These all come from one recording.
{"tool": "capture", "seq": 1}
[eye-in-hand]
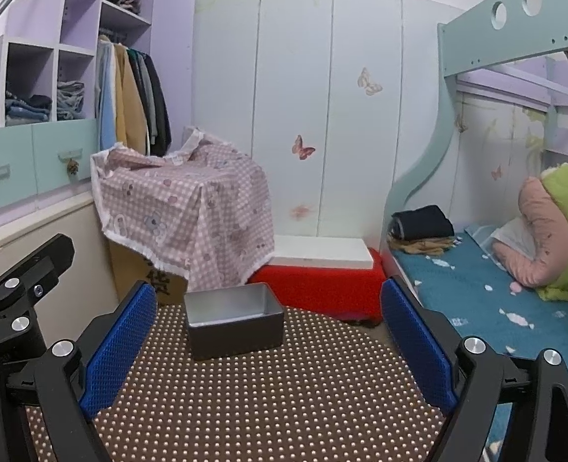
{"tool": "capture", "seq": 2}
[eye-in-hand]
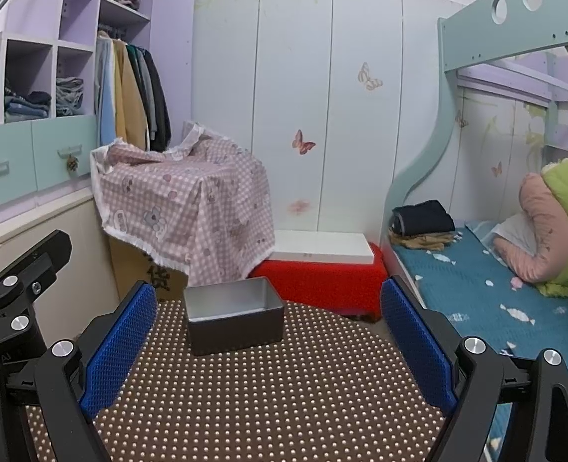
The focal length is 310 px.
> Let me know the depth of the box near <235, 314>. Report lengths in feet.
1.4 ft.
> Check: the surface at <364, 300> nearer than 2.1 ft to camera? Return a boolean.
False
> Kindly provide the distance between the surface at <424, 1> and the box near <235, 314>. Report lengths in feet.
6.1 ft.
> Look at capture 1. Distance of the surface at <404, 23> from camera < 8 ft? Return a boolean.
True
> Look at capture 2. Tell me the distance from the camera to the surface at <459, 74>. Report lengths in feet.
4.5 ft.
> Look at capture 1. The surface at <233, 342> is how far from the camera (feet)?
1.4 ft.
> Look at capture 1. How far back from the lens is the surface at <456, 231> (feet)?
5.6 ft.
